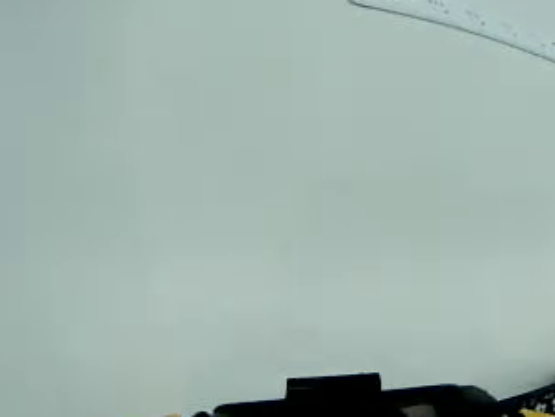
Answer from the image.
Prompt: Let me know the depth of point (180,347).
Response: 5.5 inches

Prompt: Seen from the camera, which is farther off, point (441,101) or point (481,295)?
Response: Point (441,101)

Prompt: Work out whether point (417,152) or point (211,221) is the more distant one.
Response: Point (417,152)

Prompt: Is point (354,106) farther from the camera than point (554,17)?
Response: Nope

